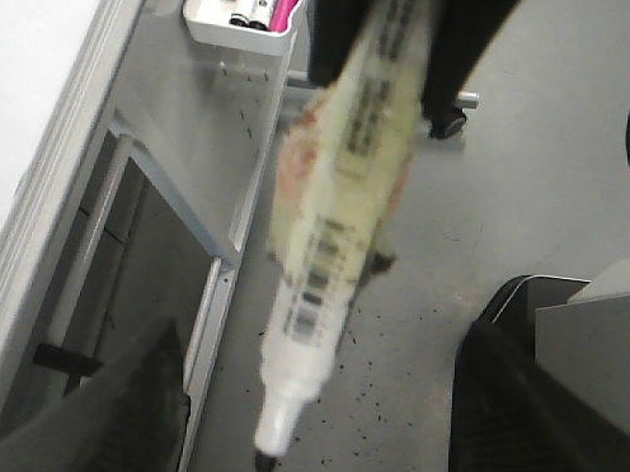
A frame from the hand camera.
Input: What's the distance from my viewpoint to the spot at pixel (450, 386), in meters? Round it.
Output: 1.02 m.
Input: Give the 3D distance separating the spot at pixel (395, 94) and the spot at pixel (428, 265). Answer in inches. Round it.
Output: 40 in.
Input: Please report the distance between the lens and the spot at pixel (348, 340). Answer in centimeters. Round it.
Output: 107 cm.
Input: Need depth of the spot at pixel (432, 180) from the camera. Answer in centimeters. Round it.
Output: 116 cm.
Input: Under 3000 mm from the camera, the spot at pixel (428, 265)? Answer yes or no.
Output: Yes.
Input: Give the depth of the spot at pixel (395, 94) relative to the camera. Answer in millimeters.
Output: 105 mm.
